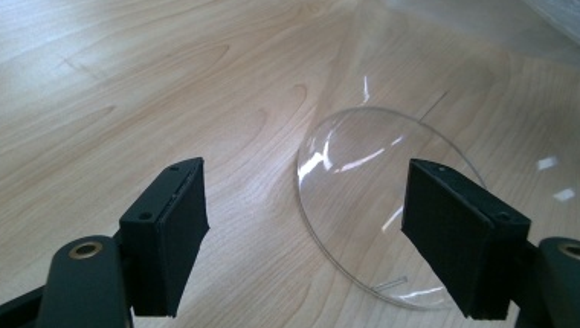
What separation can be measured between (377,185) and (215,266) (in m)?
0.114

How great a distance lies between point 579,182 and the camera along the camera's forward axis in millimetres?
273

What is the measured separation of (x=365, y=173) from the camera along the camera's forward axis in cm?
21.9

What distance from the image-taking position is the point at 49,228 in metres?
0.151

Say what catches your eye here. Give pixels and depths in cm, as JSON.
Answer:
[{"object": "jar", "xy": [365, 208], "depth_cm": 20.5}]

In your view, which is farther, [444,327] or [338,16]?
[338,16]

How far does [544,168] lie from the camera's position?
271 mm

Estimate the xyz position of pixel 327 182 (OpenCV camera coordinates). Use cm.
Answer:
(2.3, 1.1, 20.7)

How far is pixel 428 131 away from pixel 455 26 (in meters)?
0.171

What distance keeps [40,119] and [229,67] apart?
12.1cm

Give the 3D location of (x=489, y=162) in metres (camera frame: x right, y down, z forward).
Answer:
(0.151, -0.001, 0.257)

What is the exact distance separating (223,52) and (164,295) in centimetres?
20.9

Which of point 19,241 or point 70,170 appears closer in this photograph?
point 19,241

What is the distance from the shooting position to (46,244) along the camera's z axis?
0.146 meters

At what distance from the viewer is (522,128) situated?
0.956 feet

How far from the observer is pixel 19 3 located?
0.218 metres

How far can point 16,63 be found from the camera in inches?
7.57

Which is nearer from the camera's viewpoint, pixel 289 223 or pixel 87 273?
pixel 87 273
